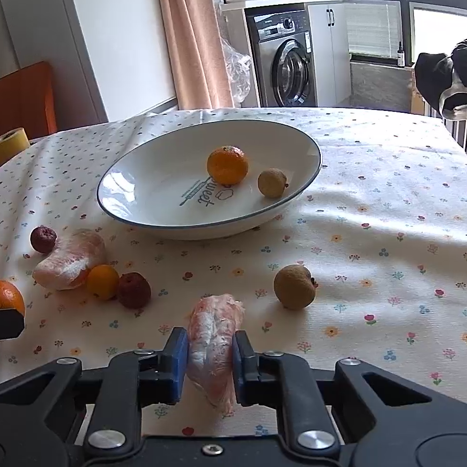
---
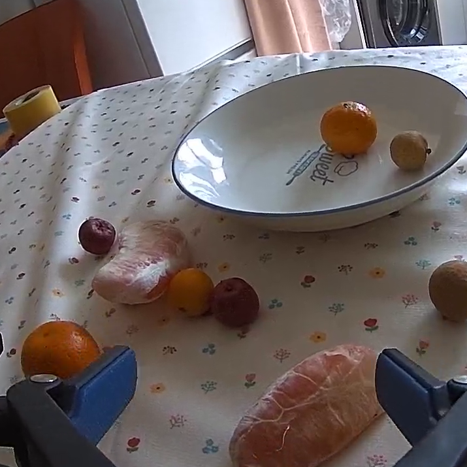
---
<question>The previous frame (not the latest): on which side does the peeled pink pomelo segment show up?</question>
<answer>Left</answer>
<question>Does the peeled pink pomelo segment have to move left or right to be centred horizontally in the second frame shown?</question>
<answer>Left</answer>
